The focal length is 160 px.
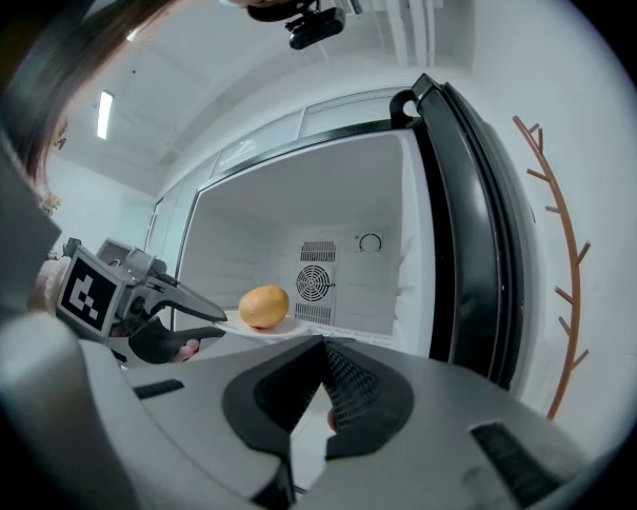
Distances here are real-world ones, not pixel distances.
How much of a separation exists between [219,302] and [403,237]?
1.177 ft

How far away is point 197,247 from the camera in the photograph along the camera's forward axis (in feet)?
0.862

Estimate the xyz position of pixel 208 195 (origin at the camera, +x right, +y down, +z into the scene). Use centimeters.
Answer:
(-20.7, -11.3, 25.9)

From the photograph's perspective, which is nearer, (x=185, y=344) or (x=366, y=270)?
(x=185, y=344)

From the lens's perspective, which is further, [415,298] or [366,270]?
[366,270]

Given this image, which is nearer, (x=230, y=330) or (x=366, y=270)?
(x=230, y=330)

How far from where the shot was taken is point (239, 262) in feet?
1.160

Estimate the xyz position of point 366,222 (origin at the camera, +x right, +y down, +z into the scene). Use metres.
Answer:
(0.098, -0.066, 0.312)

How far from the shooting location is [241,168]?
0.211 metres

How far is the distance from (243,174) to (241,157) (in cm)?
129.7

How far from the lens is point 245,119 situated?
4.384 feet

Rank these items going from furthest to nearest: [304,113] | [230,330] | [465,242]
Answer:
[304,113]
[230,330]
[465,242]

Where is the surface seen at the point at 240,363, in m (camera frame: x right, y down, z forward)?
(-0.038, 0.052, 0.064)

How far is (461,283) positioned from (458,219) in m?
0.034

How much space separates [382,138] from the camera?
0.131 meters

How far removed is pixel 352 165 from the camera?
17.1 cm

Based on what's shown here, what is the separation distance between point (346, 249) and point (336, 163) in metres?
0.186

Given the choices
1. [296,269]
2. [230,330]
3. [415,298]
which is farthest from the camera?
[296,269]

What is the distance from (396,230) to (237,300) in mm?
382

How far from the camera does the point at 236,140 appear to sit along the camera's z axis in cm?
128.5

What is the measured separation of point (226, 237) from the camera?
321 millimetres

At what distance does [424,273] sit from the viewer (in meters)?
0.095

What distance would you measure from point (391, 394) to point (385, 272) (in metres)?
0.263
